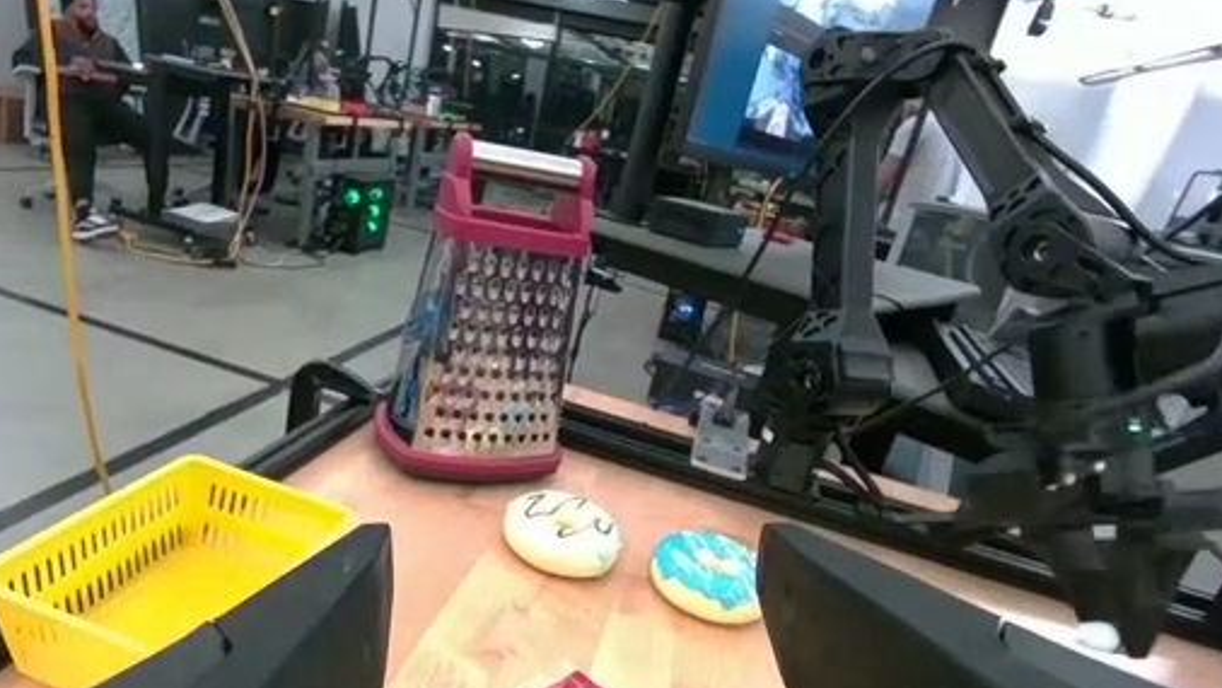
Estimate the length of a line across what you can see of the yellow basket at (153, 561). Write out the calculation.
Actual span ≈ 15.5 cm
Edges: (6, 643), (290, 487)
Span in the image = √((290 − 6)² + (643 − 487)²) = 324 px
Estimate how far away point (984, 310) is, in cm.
123.5
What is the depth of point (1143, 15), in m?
4.148
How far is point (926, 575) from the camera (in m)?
0.622
